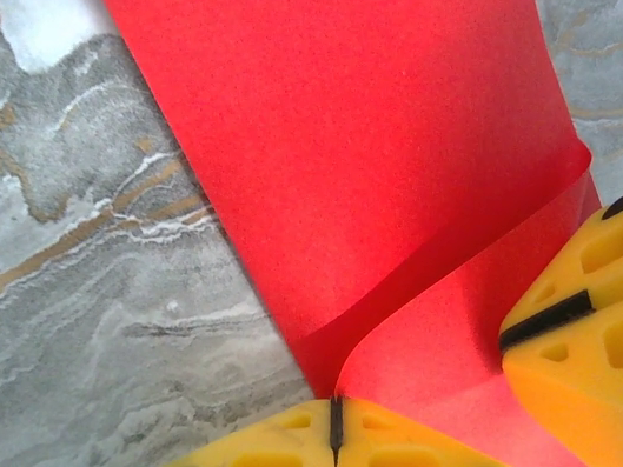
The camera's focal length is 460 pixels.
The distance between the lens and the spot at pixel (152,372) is 82 millimetres.
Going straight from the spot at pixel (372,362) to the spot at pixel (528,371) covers 30 millimetres.
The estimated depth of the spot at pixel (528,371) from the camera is 85 millimetres.
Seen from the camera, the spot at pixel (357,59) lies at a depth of 95 millimetres.
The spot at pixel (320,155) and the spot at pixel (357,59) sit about 22 millimetres from each other.
